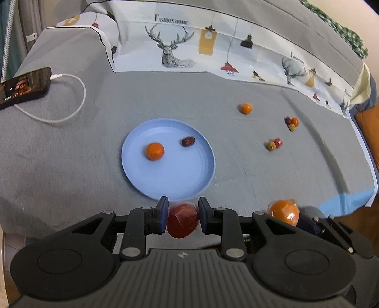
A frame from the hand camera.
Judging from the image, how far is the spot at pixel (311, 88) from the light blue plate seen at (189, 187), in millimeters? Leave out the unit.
923
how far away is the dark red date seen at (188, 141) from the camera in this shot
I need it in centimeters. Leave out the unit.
40.1
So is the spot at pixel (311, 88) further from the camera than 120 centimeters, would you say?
No.
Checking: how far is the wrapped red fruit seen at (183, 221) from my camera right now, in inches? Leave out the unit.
5.1
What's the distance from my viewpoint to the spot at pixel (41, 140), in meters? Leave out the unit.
0.198
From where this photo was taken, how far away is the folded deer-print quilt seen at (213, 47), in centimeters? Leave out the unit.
60.4
